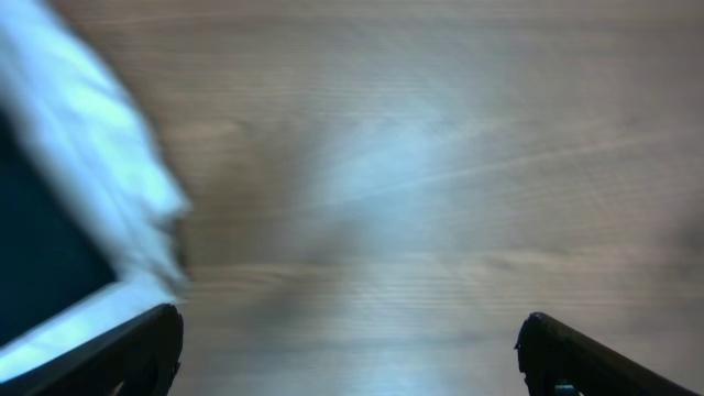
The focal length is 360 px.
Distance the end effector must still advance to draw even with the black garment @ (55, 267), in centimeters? Around 9.6 centimeters to go.
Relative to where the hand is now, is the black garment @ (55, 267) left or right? It's left for the black garment @ (55, 267).
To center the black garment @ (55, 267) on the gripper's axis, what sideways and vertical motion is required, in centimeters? Move 17.3 centimeters to the left and 5.4 centimeters down.
